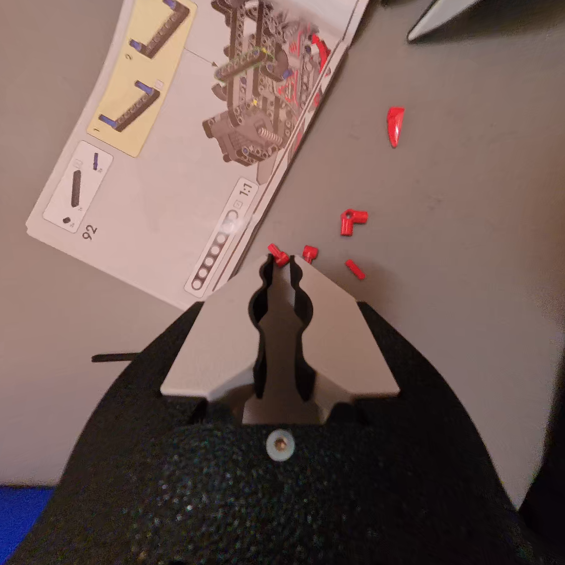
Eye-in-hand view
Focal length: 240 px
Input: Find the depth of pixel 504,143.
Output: I'd estimate 159mm.
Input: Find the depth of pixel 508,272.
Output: I'd estimate 161mm.
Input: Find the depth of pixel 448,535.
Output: I'd estimate 39mm.
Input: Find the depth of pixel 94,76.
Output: I'd estimate 148mm.
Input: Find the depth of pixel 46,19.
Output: I'd estimate 146mm.
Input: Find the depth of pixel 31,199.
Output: I'd estimate 148mm.
